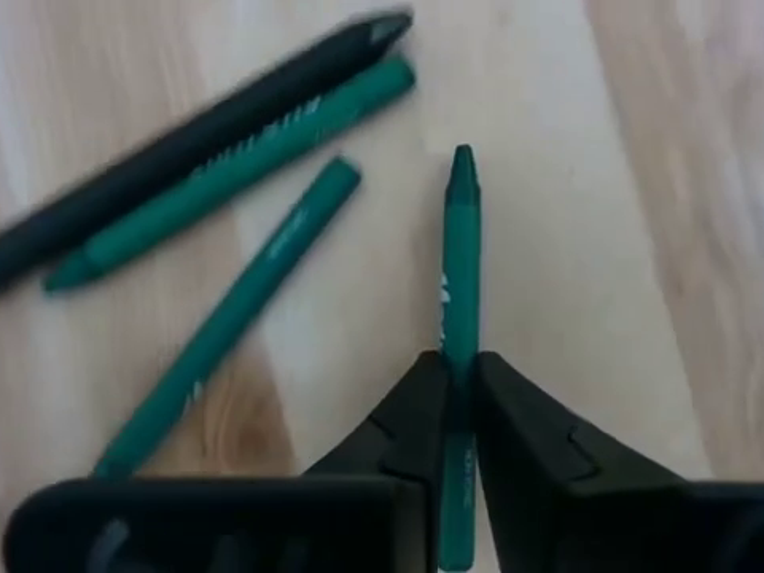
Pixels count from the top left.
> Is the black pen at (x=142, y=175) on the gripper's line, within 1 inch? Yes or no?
No
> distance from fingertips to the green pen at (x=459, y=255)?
Approx. 29 millimeters
